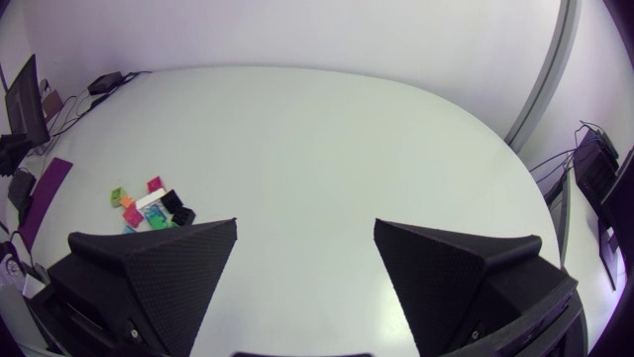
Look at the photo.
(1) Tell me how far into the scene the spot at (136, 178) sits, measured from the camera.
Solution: Approximately 39.0 cm.
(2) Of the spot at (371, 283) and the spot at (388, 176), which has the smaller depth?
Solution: The spot at (371, 283).
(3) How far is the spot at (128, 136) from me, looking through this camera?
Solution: Approximately 48.9 cm.
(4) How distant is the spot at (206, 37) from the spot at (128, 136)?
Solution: Approximately 44.7 cm.
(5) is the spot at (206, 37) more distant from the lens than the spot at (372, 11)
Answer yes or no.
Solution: Yes.
